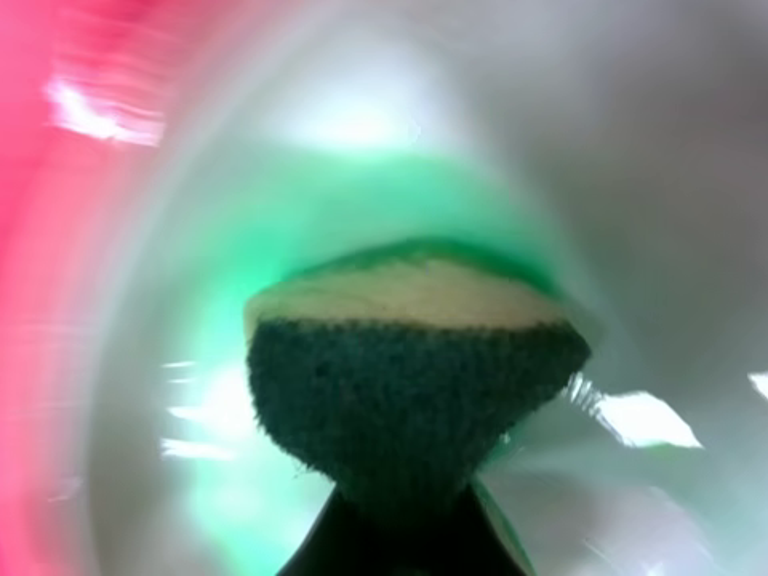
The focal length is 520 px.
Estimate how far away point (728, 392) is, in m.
0.10
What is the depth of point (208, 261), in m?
0.08
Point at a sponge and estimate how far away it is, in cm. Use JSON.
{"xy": [415, 338], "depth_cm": 6.5}
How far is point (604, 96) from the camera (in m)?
0.08
